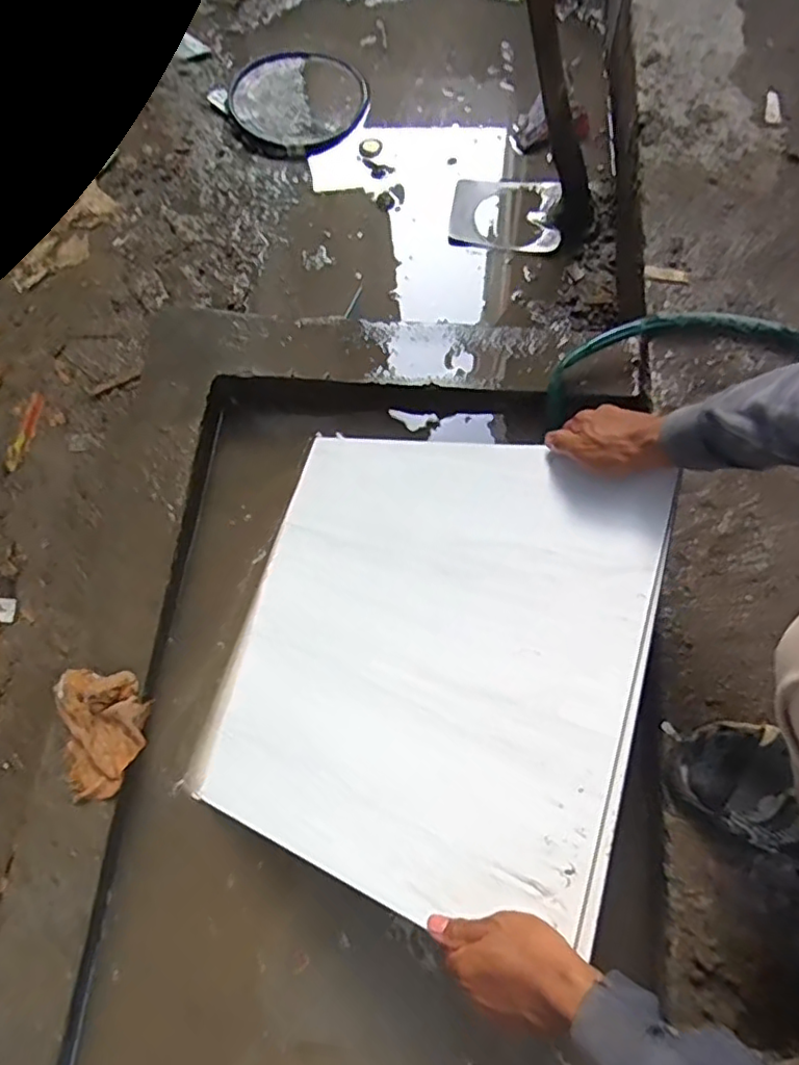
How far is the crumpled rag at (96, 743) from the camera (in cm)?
74.9
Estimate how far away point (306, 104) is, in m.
1.390
